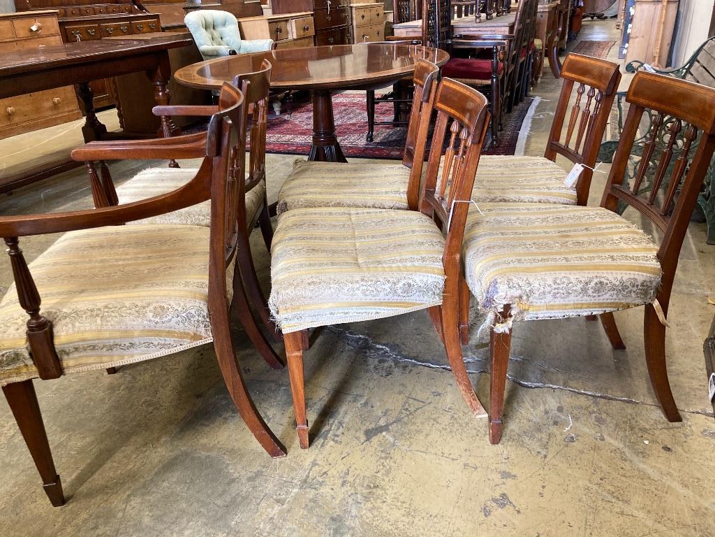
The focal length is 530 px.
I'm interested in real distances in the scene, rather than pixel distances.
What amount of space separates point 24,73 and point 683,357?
2989mm

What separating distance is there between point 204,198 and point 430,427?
858mm

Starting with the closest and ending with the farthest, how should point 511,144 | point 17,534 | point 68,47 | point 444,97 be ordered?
1. point 17,534
2. point 444,97
3. point 68,47
4. point 511,144

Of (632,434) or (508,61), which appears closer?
(632,434)

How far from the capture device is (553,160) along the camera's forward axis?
6.48 ft

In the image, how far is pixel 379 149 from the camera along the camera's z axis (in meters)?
3.88

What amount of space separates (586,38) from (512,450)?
10482 mm

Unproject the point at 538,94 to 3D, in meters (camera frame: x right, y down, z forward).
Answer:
(1.90, -1.82, 5.52)

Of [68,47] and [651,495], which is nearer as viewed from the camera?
[651,495]

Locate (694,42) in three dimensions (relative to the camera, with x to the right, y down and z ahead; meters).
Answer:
(2.55, -1.71, 3.97)

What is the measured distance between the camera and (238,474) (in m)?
1.33

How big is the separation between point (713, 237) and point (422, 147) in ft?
5.06

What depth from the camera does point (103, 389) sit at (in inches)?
65.2

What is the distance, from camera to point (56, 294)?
1.14m

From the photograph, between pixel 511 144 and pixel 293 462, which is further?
pixel 511 144

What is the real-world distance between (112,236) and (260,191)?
1.89ft

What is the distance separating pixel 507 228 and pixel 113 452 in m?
1.21

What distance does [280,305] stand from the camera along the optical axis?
1.22 m

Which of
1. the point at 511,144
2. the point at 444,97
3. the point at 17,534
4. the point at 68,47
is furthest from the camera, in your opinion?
the point at 511,144

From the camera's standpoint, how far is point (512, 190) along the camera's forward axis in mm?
1672

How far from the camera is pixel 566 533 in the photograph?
114cm

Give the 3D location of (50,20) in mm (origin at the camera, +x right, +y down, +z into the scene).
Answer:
(-2687, -2168, 4605)

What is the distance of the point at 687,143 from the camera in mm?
1275
